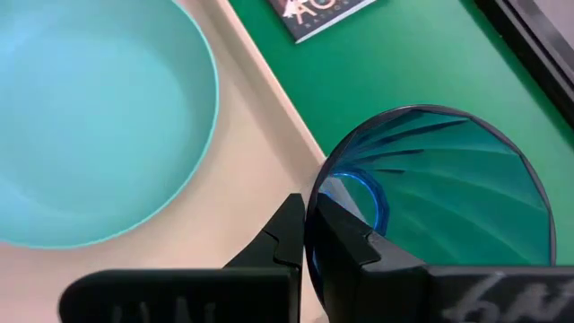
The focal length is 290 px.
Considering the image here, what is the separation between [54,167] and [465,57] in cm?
42.3

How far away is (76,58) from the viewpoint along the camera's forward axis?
280 millimetres

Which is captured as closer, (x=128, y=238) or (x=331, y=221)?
(x=331, y=221)

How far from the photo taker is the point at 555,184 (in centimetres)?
29.2

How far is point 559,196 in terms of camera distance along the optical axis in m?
0.291

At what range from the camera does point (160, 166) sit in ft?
0.880

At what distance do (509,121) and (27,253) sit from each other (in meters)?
0.479

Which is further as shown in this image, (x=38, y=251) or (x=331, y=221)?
(x=38, y=251)

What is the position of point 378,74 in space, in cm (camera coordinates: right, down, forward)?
(9.6, -8.9, 30.2)

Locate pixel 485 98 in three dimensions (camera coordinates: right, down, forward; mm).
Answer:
(210, -65, 303)

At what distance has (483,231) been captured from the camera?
4.97 inches

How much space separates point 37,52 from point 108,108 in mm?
89

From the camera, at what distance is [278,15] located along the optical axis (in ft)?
0.996

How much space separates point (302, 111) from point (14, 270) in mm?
295

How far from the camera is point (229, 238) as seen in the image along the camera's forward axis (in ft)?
0.874

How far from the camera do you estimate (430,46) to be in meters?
0.309

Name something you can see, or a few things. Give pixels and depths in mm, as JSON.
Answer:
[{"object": "cup", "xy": [430, 202], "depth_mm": 139}]

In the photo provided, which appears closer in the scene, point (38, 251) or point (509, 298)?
point (509, 298)
